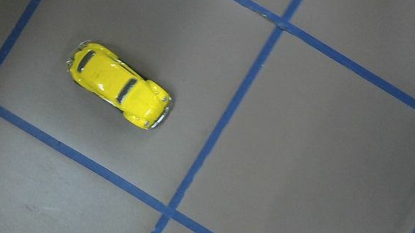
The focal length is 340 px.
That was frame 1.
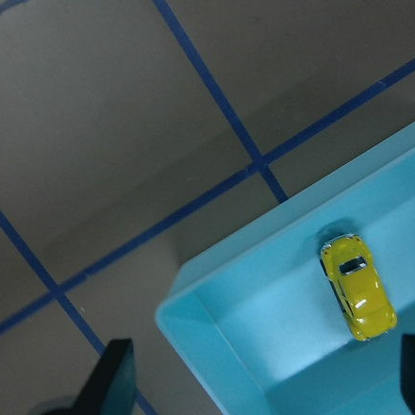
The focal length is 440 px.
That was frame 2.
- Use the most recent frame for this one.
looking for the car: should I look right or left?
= right
